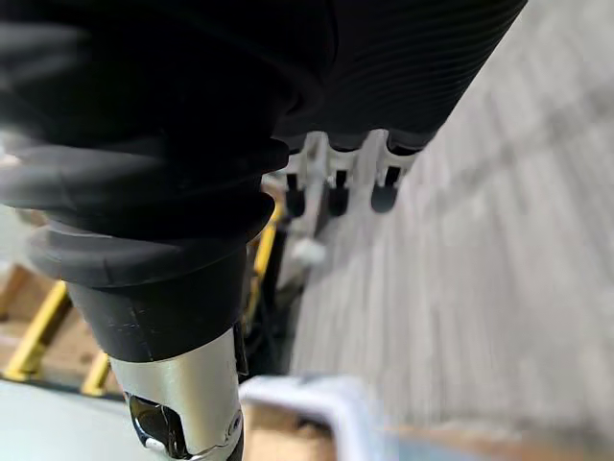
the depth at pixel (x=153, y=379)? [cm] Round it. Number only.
8
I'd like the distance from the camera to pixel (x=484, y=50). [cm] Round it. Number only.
7
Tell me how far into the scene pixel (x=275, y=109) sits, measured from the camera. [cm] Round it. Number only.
6
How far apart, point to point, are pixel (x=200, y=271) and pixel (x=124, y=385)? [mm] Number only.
45
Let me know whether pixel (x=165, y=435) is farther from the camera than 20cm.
no
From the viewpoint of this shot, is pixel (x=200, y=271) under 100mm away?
yes
